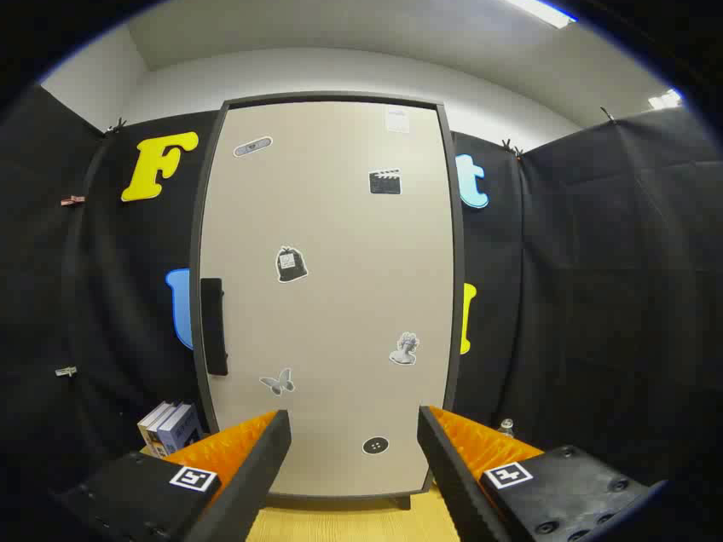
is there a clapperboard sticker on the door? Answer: yes, there is
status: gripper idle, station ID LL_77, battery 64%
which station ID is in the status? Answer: LL_77
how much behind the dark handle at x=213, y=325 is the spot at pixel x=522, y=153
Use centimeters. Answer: 72.0 cm, approximately.
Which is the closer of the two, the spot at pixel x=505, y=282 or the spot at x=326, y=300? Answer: the spot at x=326, y=300
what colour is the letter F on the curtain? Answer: yellow
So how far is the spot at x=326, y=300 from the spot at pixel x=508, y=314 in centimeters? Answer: About 94.4 cm, straight-line.
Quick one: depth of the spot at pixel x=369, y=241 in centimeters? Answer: That's 34.0 cm.
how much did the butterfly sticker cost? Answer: The photo can't show what the butterfly sticker cost.
